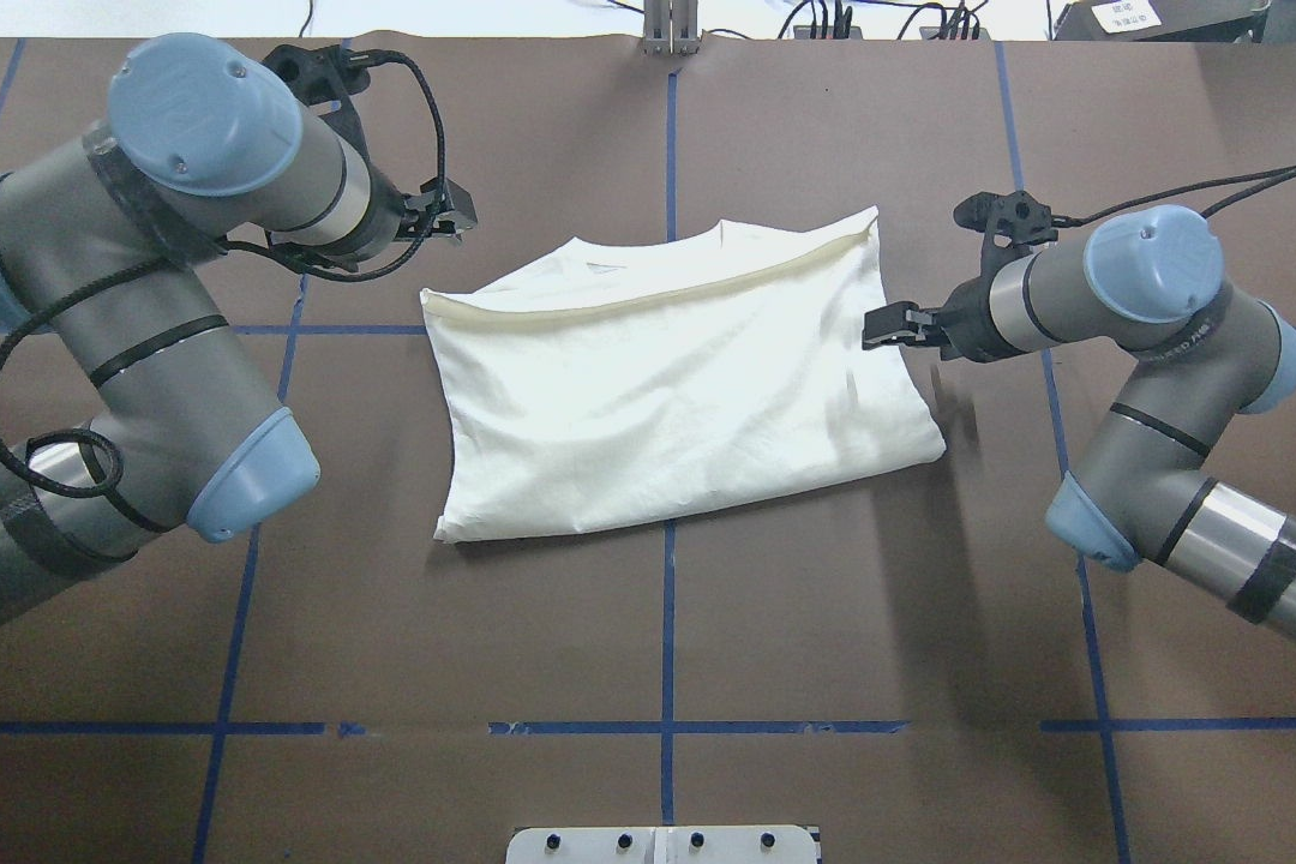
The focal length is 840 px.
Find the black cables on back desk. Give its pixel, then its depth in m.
(823, 15), 1.138 m
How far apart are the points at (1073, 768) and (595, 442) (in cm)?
52.7
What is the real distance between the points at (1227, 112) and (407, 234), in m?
0.971
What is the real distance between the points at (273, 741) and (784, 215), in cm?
73.7
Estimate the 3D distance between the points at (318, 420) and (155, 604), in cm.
22.3
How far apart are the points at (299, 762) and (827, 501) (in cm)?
53.8
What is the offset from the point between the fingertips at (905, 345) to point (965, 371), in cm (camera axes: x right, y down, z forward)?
7.4, 2.4, 4.0
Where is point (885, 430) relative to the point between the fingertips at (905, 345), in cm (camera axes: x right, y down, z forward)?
-2.5, 8.6, -1.8
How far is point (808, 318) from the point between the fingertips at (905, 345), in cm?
10.4
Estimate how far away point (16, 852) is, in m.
0.709
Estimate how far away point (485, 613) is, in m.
0.794
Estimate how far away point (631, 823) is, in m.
0.721
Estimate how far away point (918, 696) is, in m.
0.767
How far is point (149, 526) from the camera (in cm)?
46.0
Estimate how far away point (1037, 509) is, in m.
0.830
